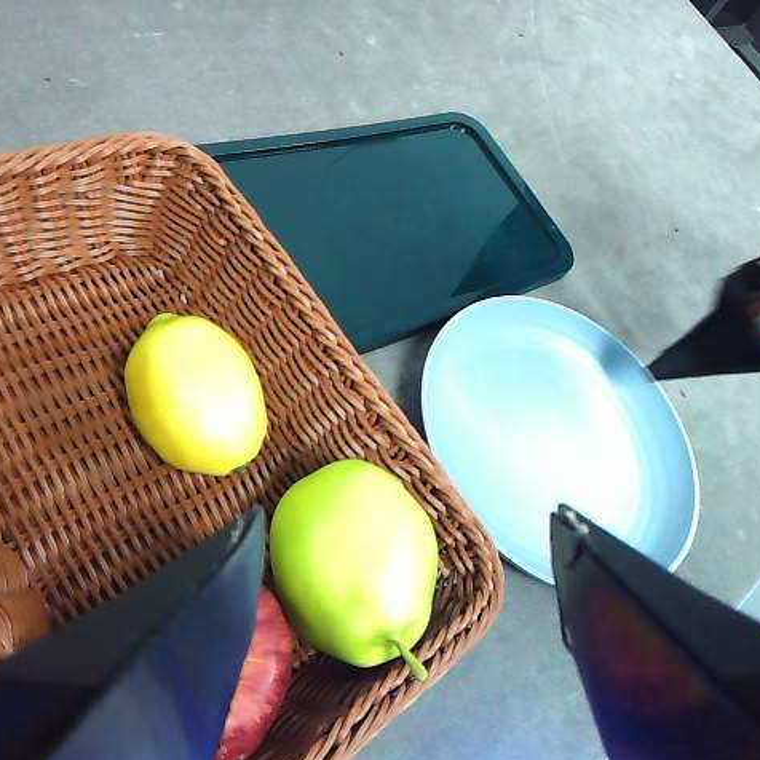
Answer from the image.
Question: How far sideways, vertically and forward or back is the green pear-like fruit near [353, 559] from the tool tip? Report lengths in millimetres. Roughly is fine.
Answer: Left by 21 mm, down by 88 mm, forward by 121 mm.

Question: How far away along the pointing direction is the lemon near [193, 391] from the gripper fingertips? Report lengths in millimetres. Roughly is fine.
Answer: 167 mm.

Question: Side of the tray near [383, 216] with respect to the end effector: left or right?
Answer: Left.

Question: wrist cam says up or down from the gripper's centerline for the wicker basket near [16, 240]?
Answer: Up.

